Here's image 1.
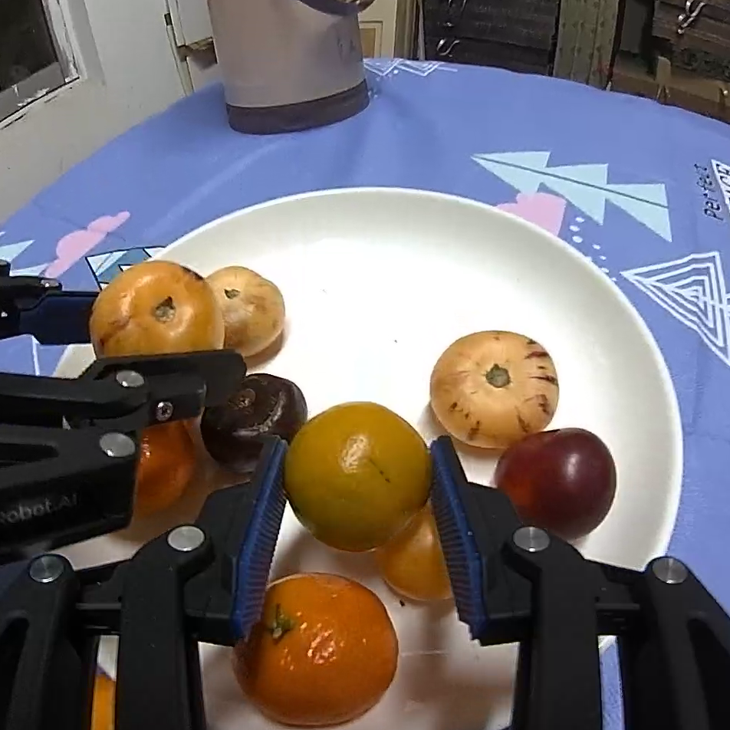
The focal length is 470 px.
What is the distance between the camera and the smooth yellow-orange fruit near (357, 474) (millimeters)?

99

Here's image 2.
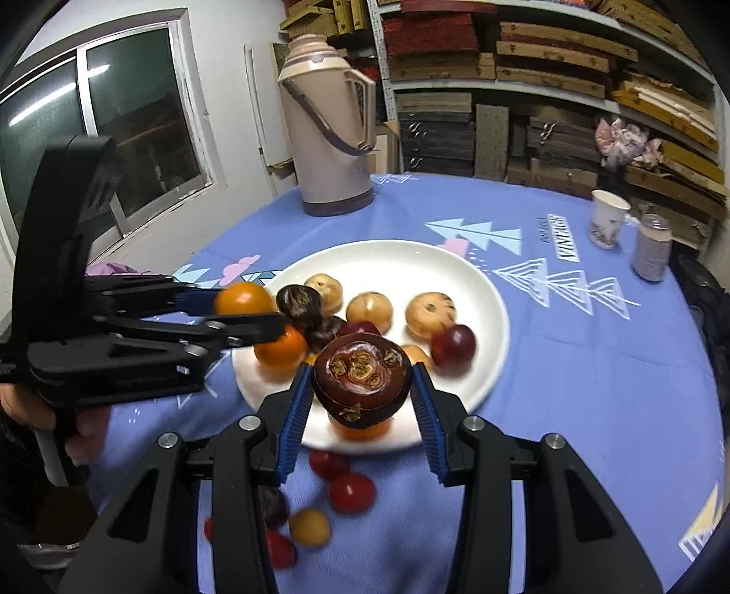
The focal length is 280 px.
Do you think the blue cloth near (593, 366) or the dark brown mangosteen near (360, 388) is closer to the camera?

dark brown mangosteen

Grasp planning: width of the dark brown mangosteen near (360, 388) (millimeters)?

40

